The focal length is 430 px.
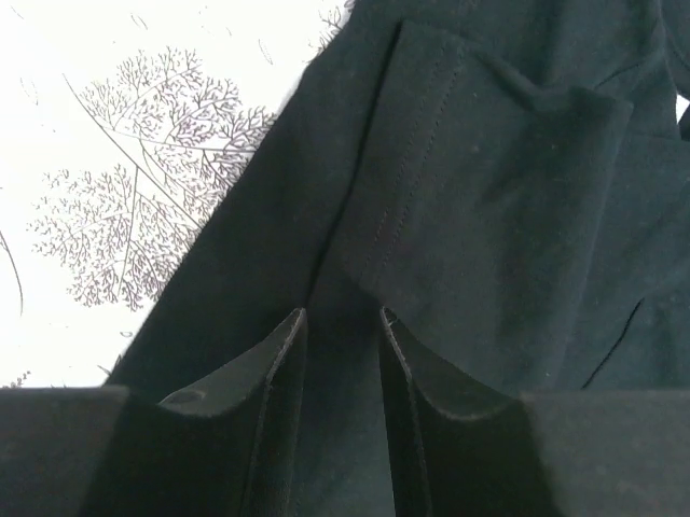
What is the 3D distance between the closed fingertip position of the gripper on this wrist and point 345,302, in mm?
6

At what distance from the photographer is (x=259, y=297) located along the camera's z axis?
15.0 cm

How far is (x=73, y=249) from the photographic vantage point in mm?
139

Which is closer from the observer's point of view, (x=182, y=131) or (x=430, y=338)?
(x=182, y=131)

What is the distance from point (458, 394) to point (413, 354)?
2.5 cm

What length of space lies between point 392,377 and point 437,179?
0.071m

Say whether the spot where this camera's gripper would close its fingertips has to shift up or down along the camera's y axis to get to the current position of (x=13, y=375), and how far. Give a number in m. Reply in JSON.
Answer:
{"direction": "down", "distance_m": 0.020}

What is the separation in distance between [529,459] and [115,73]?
0.146 meters

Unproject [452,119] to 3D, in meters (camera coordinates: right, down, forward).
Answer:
(0.035, -0.047, 0.137)

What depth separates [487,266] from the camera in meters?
0.152

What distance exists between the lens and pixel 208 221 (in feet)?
0.471

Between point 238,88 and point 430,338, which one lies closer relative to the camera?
point 238,88

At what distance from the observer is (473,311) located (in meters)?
0.156

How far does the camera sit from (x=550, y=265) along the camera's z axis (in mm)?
147

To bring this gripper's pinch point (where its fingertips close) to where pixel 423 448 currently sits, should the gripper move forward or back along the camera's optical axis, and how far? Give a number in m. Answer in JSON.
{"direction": "back", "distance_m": 0.088}

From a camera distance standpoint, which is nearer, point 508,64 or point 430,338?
point 508,64

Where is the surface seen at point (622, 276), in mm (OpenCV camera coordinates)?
(112, 5, 169)

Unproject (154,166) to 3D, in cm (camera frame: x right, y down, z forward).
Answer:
(-6.2, -3.2, 13.7)

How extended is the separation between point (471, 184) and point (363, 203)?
0.038 meters

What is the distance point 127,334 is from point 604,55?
0.629 feet

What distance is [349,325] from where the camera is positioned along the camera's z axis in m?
0.154

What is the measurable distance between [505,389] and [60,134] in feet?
0.577

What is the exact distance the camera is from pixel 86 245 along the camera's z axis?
0.140 metres

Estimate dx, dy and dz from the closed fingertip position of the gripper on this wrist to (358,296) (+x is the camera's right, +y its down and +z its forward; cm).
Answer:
(0.6, -0.7, 0.2)

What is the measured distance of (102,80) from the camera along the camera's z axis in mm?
127
